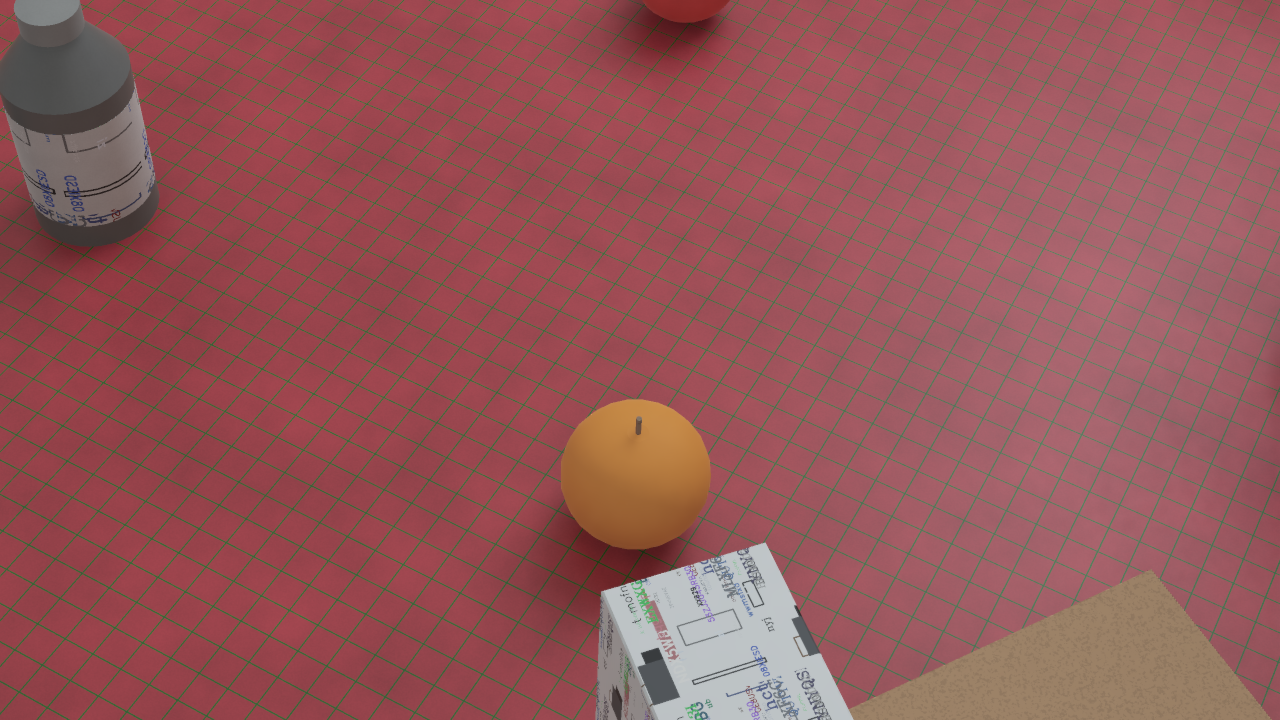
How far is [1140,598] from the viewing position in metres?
0.83

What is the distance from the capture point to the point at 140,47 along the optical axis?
3.533 ft

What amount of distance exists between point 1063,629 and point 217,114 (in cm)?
52.9

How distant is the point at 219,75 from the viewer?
3.494 feet

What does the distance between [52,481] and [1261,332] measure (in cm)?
59.7

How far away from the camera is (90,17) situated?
3.579ft

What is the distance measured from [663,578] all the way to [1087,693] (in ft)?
0.75

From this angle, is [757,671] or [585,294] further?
[585,294]

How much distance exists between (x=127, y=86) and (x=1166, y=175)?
54.6 cm

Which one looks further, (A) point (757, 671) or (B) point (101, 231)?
(B) point (101, 231)

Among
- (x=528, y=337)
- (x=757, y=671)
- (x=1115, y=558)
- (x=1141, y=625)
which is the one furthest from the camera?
(x=528, y=337)

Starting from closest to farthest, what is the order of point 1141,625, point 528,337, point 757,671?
point 757,671 < point 1141,625 < point 528,337

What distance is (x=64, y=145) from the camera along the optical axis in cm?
92.6

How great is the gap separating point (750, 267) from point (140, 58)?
0.36 m

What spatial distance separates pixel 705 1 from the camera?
1076 millimetres

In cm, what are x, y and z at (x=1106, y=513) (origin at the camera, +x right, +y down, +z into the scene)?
(21.8, 7.2, 90.1)

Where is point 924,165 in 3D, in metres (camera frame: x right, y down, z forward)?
(0.154, -0.105, 1.042)

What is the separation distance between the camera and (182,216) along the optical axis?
99.7 cm

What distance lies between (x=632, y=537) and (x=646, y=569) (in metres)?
0.03

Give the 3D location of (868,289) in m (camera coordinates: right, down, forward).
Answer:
(0.117, -0.036, 0.984)

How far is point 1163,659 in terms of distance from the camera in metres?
0.81

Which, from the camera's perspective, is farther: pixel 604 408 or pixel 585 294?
pixel 585 294

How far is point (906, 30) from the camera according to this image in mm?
1111
